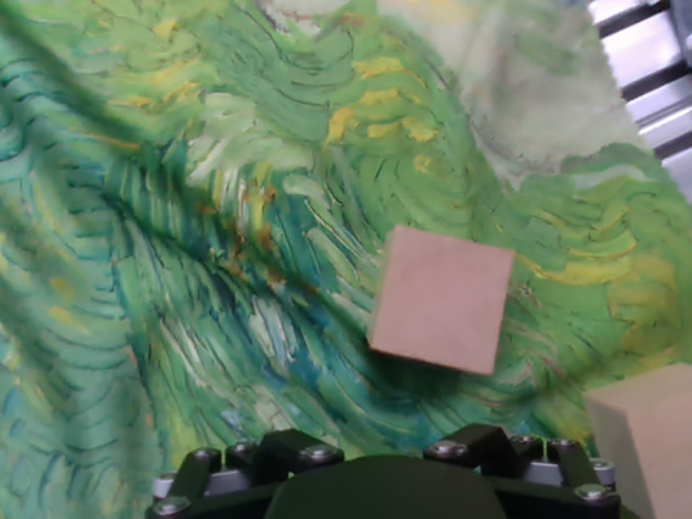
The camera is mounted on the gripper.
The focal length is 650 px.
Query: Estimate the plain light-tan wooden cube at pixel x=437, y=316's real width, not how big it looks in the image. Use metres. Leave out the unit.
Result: 0.058
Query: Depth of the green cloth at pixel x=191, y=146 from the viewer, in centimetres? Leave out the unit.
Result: 34.9
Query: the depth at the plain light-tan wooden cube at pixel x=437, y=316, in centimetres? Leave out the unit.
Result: 30.0
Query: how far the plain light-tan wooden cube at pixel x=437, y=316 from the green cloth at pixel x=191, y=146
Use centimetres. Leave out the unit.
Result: 16.2
